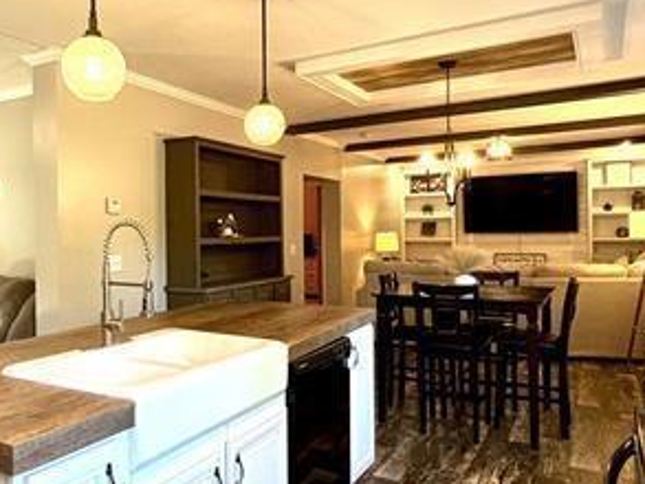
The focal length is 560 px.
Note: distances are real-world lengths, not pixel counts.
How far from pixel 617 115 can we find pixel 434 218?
3911 mm

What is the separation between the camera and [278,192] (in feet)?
19.0

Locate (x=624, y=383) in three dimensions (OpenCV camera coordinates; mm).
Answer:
(2491, 1211, 5398)

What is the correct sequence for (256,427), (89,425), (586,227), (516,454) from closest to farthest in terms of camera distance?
(89,425), (256,427), (516,454), (586,227)

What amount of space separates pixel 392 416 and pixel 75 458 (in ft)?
11.0

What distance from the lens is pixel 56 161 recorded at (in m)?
3.44

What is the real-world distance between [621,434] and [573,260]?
19.2 feet

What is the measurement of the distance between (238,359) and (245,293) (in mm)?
3199

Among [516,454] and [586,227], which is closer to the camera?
[516,454]

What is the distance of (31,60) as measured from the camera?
353 cm

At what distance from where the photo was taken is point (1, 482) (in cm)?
108

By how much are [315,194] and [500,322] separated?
417cm

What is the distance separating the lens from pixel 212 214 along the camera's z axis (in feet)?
16.7

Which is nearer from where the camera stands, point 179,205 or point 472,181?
point 179,205

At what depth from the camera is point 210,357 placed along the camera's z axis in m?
2.03

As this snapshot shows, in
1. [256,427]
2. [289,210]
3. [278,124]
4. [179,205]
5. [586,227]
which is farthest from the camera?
[586,227]

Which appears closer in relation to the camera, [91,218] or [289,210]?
[91,218]

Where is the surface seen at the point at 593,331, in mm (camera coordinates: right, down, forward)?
(2590, 879, 6199)

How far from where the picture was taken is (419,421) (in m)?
4.15

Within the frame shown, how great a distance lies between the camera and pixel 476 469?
3.40 metres

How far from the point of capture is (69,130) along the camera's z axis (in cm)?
349

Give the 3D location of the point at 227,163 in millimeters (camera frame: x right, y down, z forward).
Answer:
(-958, -755, 5294)

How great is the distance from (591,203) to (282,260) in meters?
5.75
